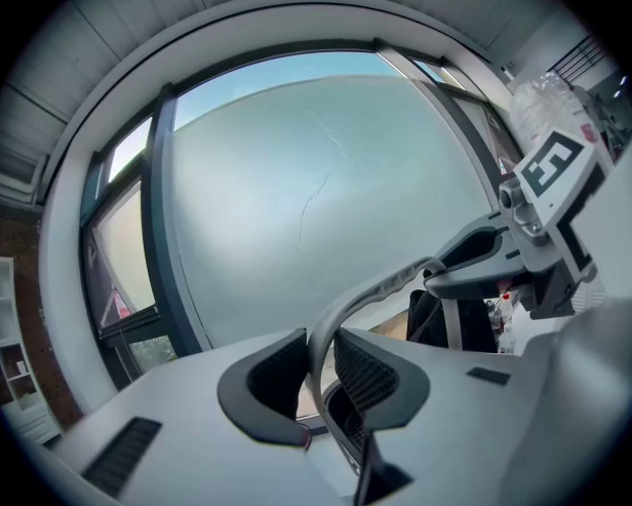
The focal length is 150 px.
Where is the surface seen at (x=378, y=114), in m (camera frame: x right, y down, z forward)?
(0.302, -0.677, 0.577)

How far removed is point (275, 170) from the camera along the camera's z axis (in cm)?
53.8

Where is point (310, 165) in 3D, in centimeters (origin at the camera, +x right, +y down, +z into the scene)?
(-2.2, -33.2, 54.4)

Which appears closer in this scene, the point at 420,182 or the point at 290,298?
the point at 290,298

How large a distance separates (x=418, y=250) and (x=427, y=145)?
0.554m

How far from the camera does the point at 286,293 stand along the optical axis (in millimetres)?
515

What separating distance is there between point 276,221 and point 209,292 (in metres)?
0.365

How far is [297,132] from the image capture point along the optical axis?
551mm

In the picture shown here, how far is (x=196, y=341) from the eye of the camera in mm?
434

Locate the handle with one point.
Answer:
(382, 290)

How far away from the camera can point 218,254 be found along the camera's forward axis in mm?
514

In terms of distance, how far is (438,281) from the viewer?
12.9cm

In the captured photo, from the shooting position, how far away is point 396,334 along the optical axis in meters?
0.525

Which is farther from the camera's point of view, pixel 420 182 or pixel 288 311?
pixel 420 182

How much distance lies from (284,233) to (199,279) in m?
0.376

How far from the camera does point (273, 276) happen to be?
0.517 m

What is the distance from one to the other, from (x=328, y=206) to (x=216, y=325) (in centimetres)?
61.0
